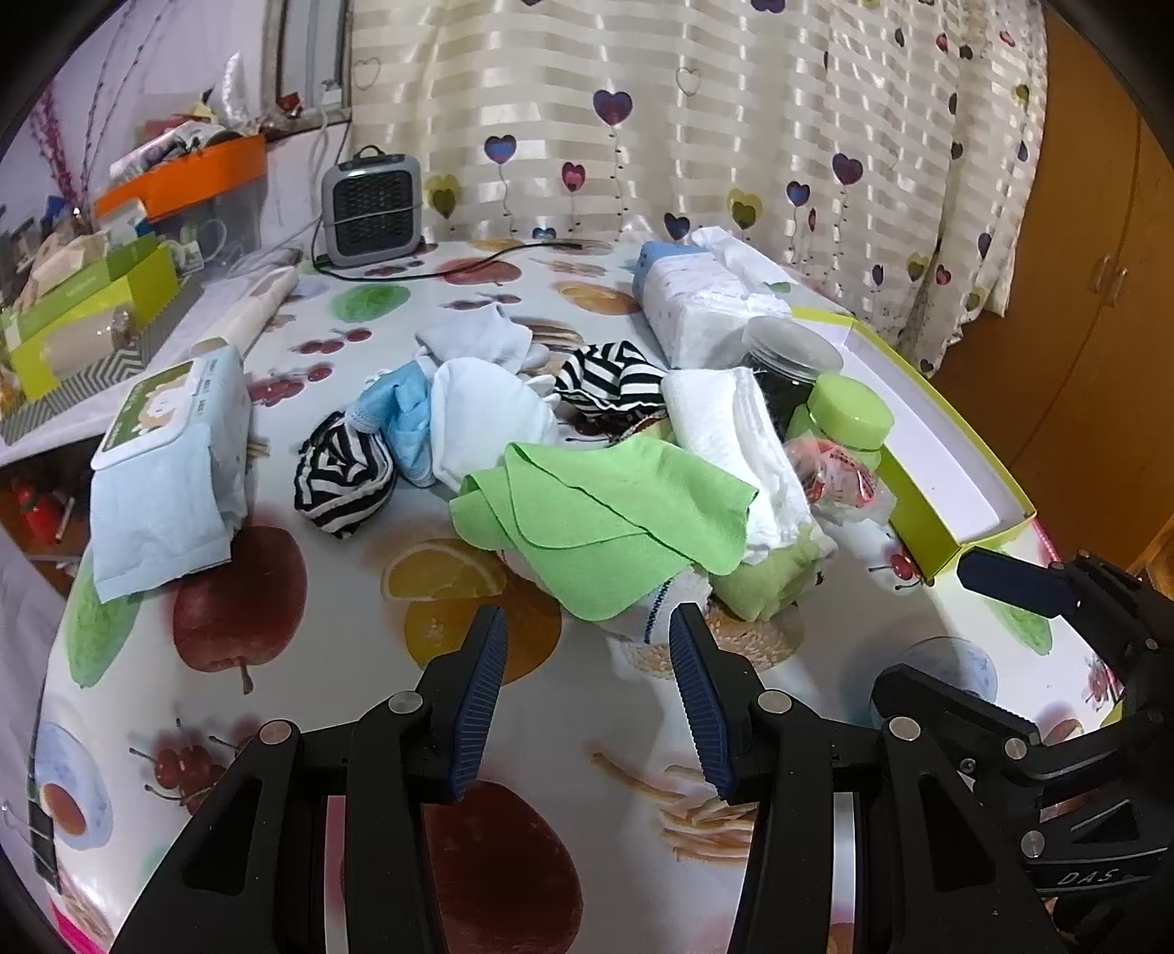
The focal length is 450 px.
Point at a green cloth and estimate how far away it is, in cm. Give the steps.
Position in the image: (609, 514)
Endpoints: (497, 460), (708, 575)
Size in pixels = √((708 - 497)² + (575 - 460)²) = 240 px
Real size ≈ 8.6 cm
Distance from the camera = focal length · real size / size in pixels = 450 · 8.6 / 240 = 16.1 cm
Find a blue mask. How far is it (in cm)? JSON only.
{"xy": [400, 417], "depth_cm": 19.2}
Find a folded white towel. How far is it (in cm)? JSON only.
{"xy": [733, 432], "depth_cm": 19.0}
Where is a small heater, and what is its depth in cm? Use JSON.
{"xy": [372, 208], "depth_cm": 39.7}
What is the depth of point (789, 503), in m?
0.168
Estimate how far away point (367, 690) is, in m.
0.149
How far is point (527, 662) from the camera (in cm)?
16.6
